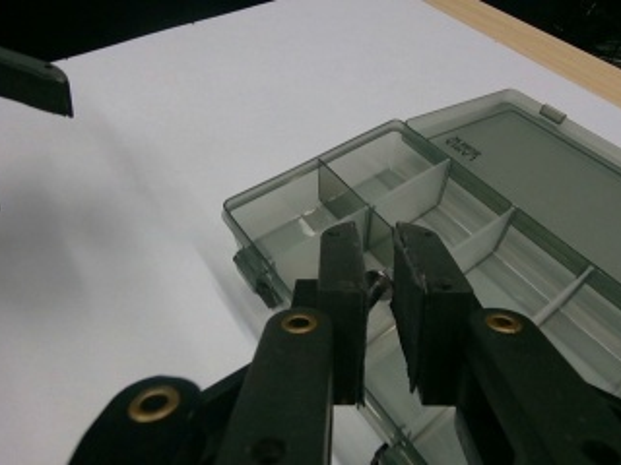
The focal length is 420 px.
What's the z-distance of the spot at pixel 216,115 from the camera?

35.2 centimeters

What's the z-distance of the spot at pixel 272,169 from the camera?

30.9 centimeters

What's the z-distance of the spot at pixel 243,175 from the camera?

30.7 centimeters

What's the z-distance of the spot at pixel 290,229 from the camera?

27.1 centimeters

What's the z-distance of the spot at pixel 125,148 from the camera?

32.9 centimeters

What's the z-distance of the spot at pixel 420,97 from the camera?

35.9 centimeters

